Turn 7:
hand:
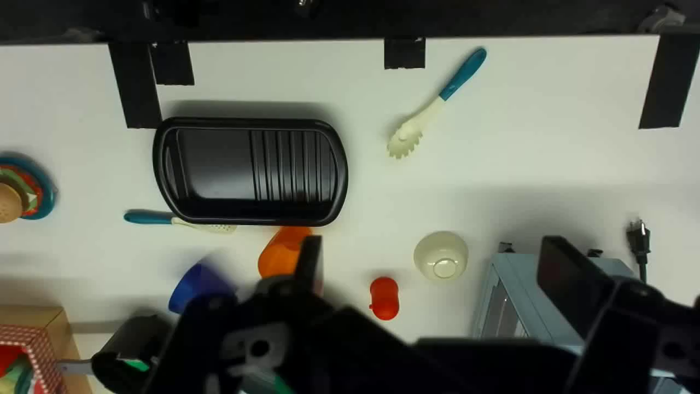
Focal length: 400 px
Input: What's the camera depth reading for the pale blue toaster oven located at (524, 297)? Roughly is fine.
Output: I'd say 50 cm.
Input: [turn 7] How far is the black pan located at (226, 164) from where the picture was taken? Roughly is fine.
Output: 55 cm.
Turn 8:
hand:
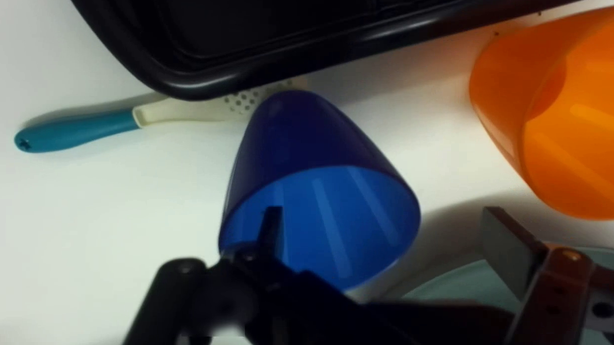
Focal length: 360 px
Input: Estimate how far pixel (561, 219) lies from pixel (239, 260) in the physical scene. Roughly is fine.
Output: Approximately 22 cm.
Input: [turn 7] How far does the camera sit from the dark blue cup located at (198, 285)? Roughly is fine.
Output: Around 60 cm.
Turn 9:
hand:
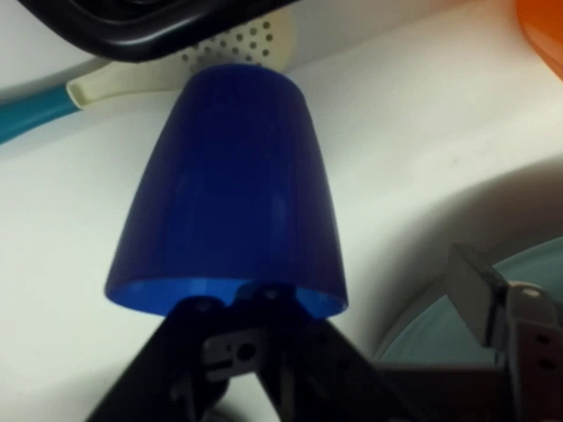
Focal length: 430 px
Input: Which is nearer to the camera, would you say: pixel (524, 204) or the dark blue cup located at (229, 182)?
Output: The dark blue cup located at (229, 182) is in front.
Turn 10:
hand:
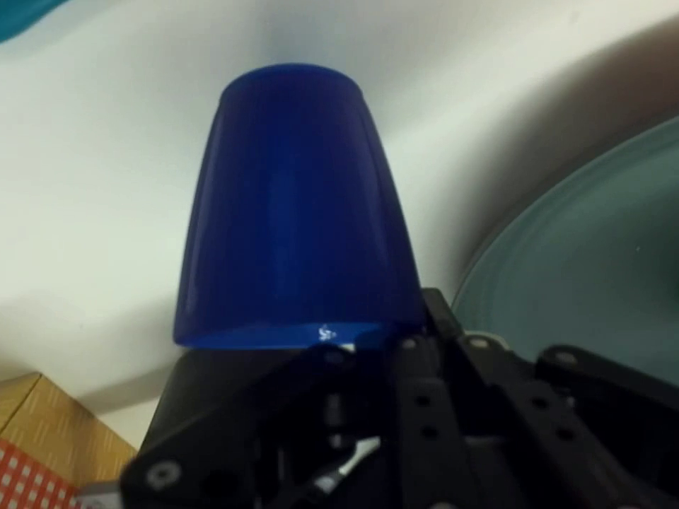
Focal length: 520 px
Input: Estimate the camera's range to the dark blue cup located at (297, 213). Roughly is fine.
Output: Estimated at 14 cm.
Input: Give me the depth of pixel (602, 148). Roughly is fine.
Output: I'd estimate 20 cm.
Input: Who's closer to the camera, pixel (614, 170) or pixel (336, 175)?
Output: Going with pixel (336, 175).
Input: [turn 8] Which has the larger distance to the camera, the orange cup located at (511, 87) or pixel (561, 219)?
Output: Pixel (561, 219) sits farther back.
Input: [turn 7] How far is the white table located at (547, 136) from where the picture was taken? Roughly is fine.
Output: Its depth is about 53 cm.
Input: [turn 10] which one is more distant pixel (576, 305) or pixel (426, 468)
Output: Pixel (576, 305) sits farther back.
